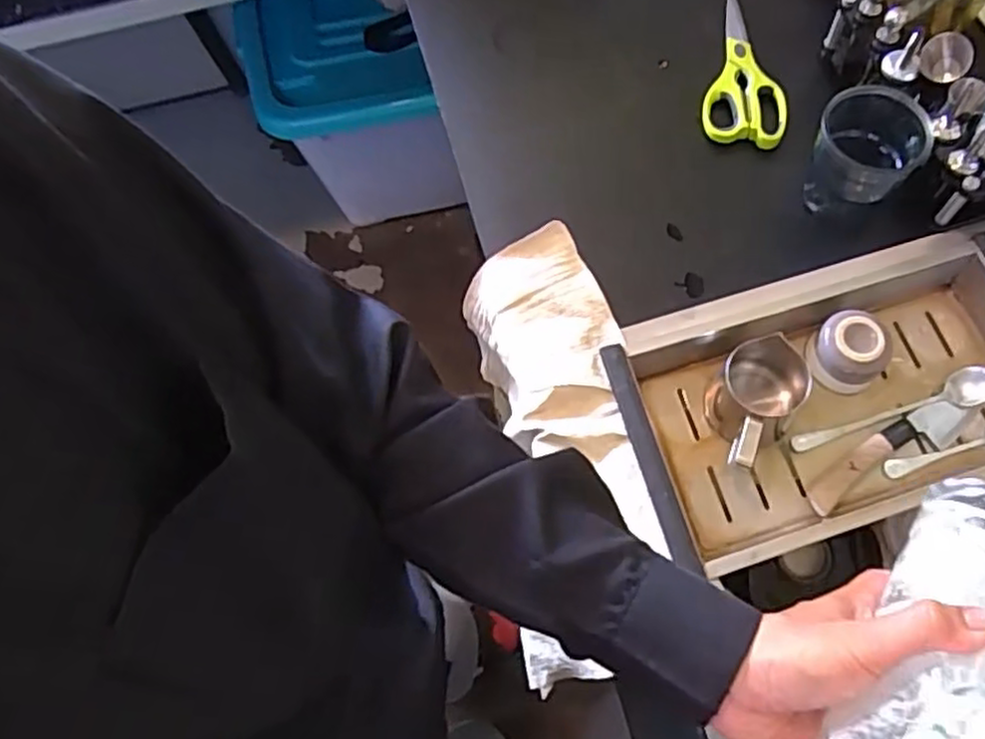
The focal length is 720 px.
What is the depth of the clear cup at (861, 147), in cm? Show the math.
Endpoints: (812, 147), (933, 146)
Actual size ≈ 10.7 cm
Size in the image = √((933 − 812)² + (147 − 146)²) = 121 px
Depth = focal length × actual size / size in the image = 720 × 10.7 / 121 = 63.7 cm
